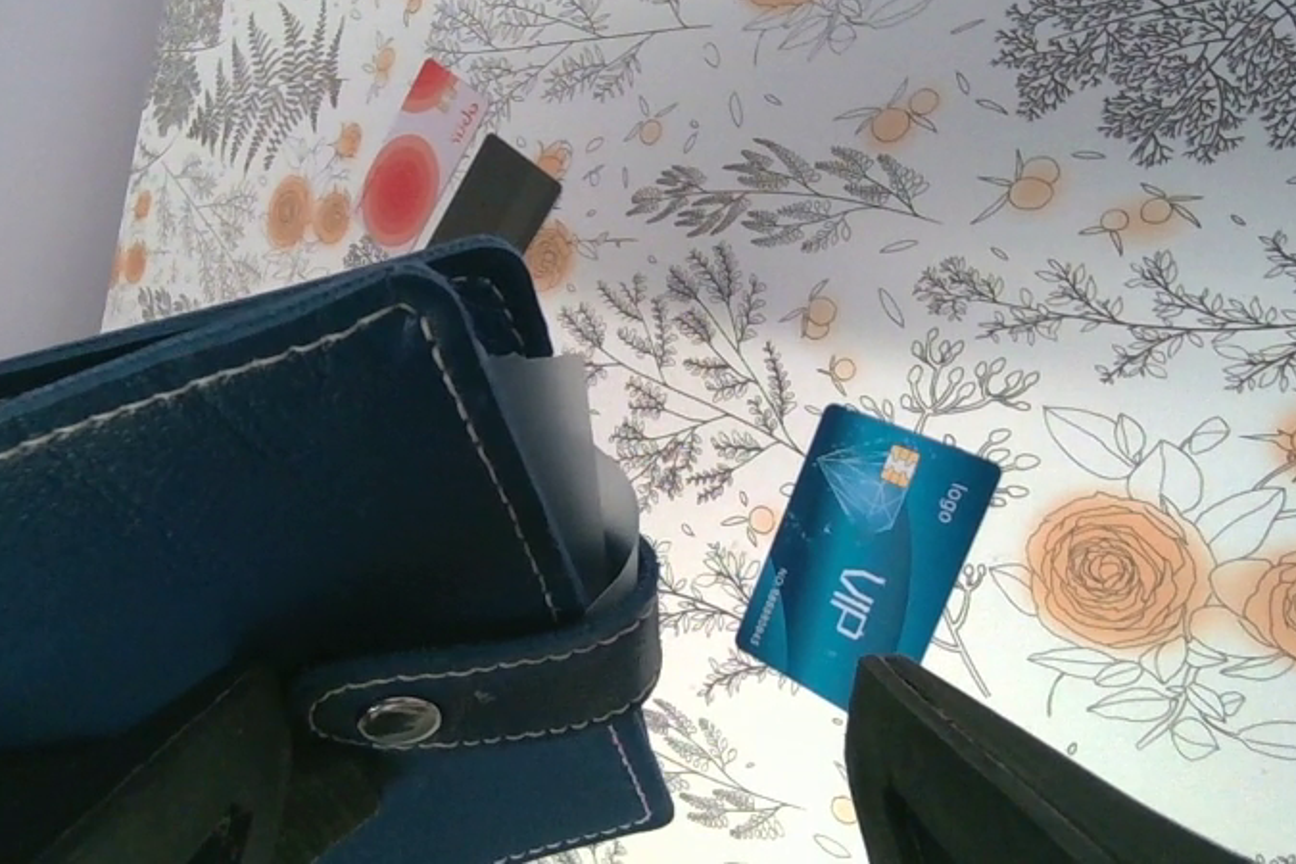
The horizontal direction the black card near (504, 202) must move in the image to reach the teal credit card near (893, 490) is right.
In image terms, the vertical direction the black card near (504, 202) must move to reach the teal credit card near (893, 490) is down.
